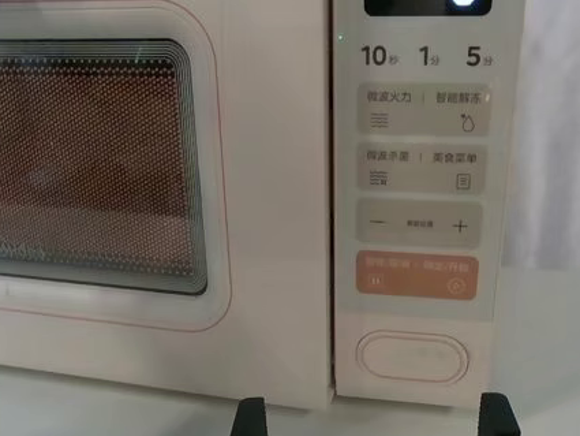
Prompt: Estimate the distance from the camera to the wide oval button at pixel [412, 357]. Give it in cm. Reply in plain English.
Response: The range from the camera to the wide oval button at pixel [412, 357] is 27.1 cm.

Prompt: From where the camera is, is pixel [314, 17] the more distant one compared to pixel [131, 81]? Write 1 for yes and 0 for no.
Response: 0

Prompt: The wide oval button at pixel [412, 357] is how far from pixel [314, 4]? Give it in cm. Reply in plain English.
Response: Between pixel [314, 4] and the wide oval button at pixel [412, 357], the distance is 17.6 cm.

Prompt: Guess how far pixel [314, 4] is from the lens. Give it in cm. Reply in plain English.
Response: From the viewpoint of this photo, pixel [314, 4] is 23.3 cm away.

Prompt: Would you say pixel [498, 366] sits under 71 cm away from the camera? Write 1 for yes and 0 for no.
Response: 1

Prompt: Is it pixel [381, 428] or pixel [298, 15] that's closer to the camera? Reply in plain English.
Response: Of pixel [381, 428] and pixel [298, 15], the shallower in depth is pixel [298, 15].

